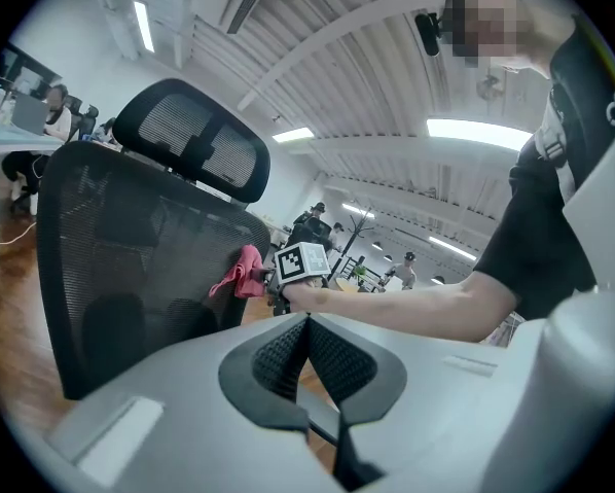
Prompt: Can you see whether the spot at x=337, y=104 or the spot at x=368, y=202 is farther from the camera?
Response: spot at x=368, y=202

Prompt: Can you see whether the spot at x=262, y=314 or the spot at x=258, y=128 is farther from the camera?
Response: spot at x=258, y=128

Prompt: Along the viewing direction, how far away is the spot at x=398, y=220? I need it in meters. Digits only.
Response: 4.24

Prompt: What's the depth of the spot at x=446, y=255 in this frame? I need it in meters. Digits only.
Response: 3.64

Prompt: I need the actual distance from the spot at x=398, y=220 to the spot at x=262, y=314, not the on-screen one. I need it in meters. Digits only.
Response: 4.41

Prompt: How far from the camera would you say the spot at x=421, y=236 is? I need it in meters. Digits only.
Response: 3.83

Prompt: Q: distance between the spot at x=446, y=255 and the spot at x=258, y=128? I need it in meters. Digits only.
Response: 5.96

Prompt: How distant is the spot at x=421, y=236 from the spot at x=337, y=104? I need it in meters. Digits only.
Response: 3.88

